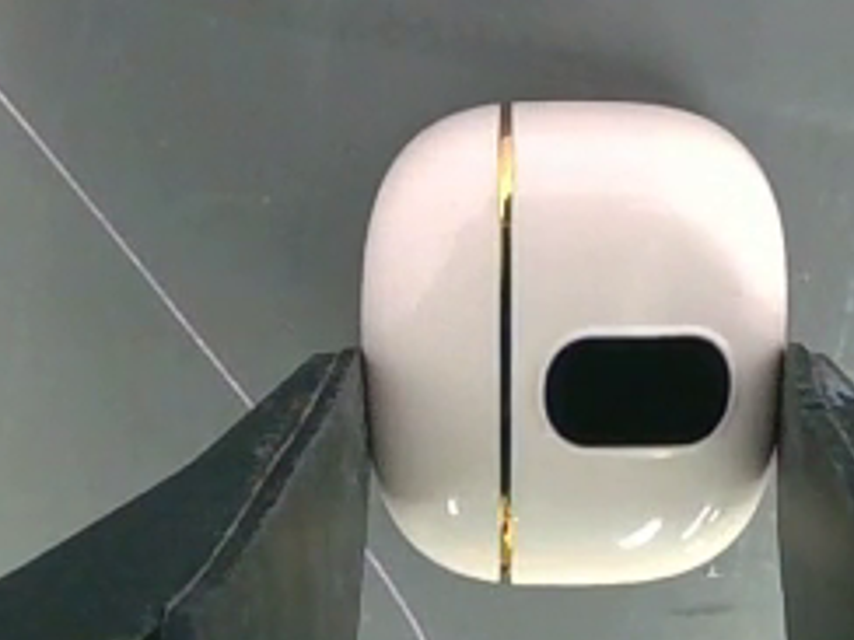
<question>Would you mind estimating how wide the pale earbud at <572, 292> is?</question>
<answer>~42 millimetres</answer>
